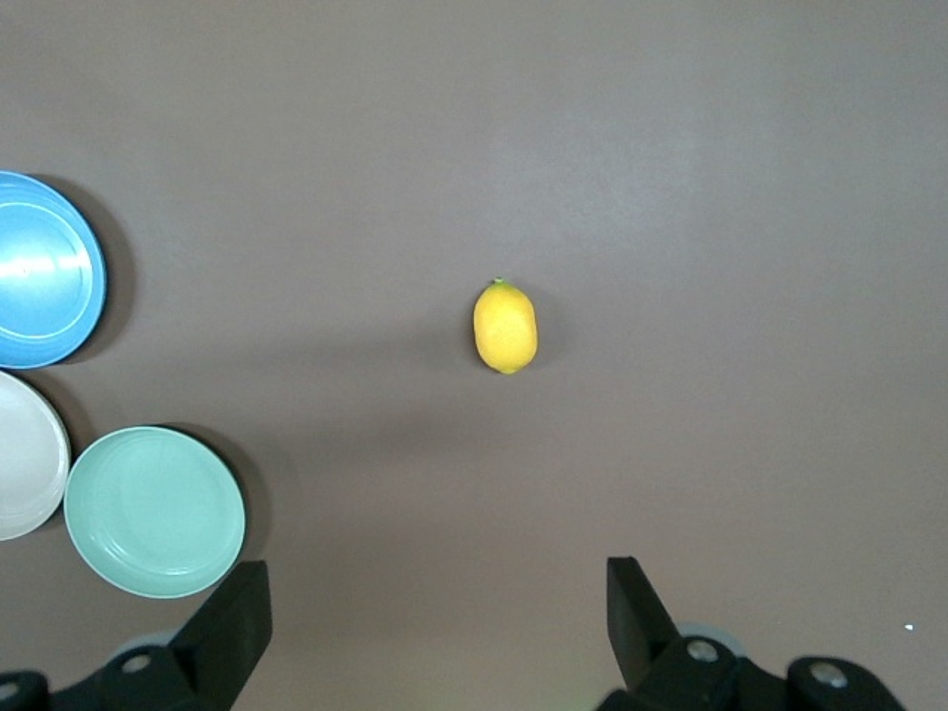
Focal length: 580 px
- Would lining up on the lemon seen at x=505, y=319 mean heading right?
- Yes
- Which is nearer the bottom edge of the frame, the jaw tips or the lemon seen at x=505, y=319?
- The jaw tips
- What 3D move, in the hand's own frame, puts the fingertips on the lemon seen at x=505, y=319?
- 4.1 centimeters right; 5.2 centimeters up; 38.0 centimeters forward
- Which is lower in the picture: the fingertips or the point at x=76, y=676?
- The point at x=76, y=676
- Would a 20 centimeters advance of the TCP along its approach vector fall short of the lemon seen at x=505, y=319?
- Yes
